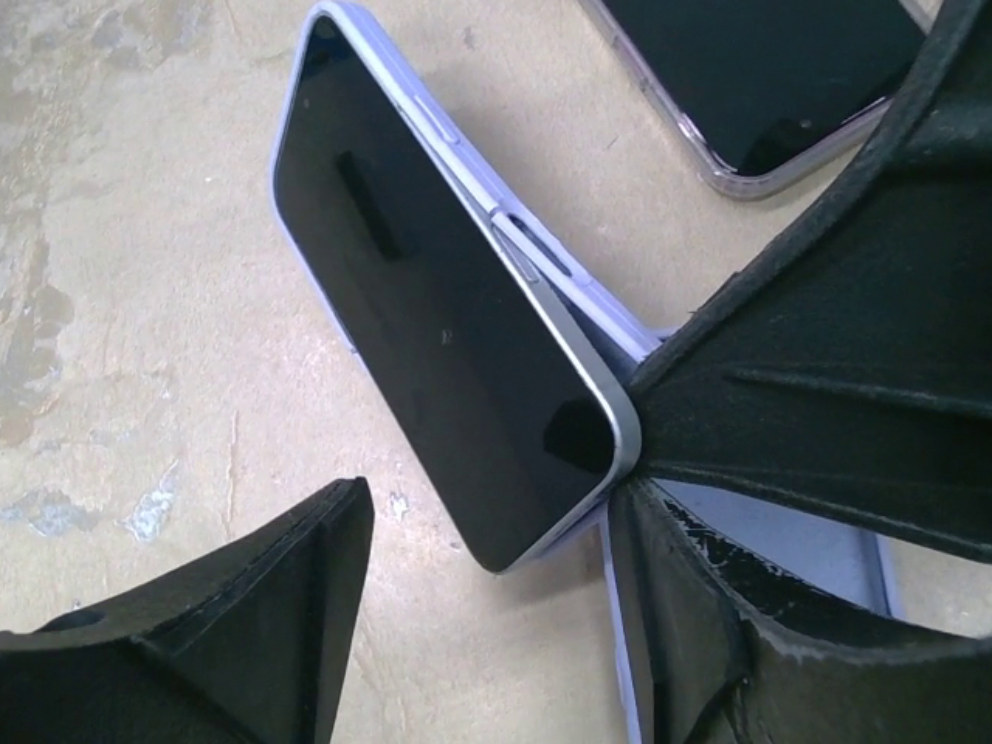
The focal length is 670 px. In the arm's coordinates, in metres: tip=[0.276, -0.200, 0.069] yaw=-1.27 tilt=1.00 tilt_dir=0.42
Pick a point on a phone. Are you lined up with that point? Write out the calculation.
Phone: pixel (409, 228)
Going straight down, the gripper lands at: (499, 490)
Offset right in the picture ≈ -0.021 m
Offset up in the picture ≈ 0.063 m
Picture right, in the arm's axes = (cos(yaw), sin(yaw)) = (cos(-1.27), sin(-1.27)) = (0.296, -0.955)
Picture up, in the arm's axes = (-sin(yaw), cos(yaw)) = (0.955, 0.296)
Move = offset right × picture right + offset up × picture up = -0.021 × (0.296, -0.955) + 0.063 × (0.955, 0.296) = (0.054, 0.039) m
Goal = tip + move = (0.276, -0.200) + (0.054, 0.039) = (0.330, -0.161) m
Length of the move = √(0.054² + 0.039²) = 0.067 m
Lined up (within 0.02 m)? 0.067 ≥ 0.02, so no
